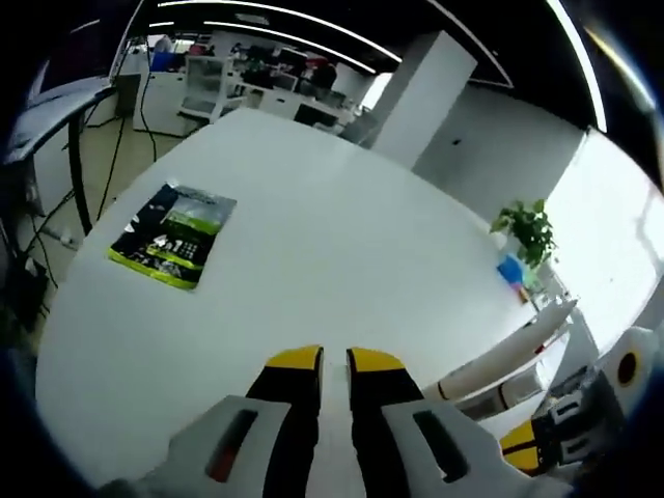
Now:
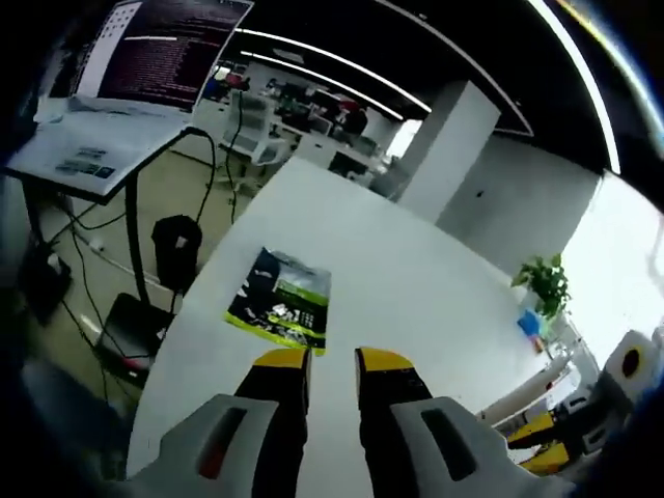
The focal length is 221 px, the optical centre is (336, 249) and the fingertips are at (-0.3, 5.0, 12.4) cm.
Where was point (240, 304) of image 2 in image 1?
[125, 240]
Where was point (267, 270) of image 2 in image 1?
[162, 203]
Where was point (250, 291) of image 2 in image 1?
[139, 226]
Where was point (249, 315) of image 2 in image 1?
[130, 250]
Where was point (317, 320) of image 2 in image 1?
[200, 249]
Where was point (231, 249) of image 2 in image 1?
[140, 189]
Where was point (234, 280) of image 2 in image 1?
[127, 217]
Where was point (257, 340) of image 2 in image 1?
[133, 275]
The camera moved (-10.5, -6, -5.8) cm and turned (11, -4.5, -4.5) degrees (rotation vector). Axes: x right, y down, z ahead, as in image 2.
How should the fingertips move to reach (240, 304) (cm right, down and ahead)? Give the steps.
Match in image 1: (125, 240)
Lens distortion: too large to triangulate
Depth ≈ 23.2 cm
Right of the camera ≈ -11.1 cm
Down from the camera ≈ 6.4 cm
Offset = (right, down, depth) − fingertips = (-11.1, 6.4, 23.2) − (-0.3, 5.0, 12.4) = (-10.8, 1.4, 10.8) cm
Would the fingertips close on that exact spot? no
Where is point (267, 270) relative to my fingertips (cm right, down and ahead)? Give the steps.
Match in image 1: (162, 203)
Lens distortion: too large to triangulate
Depth ≈ 29.6 cm
Right of the camera ≈ -9.6 cm
Down from the camera ≈ 2.9 cm
Offset = (right, down, depth) − fingertips = (-9.6, 2.9, 29.6) − (-0.3, 5.0, 12.4) = (-9.3, -2.1, 17.2) cm
Would the fingertips close on that exact spot? no
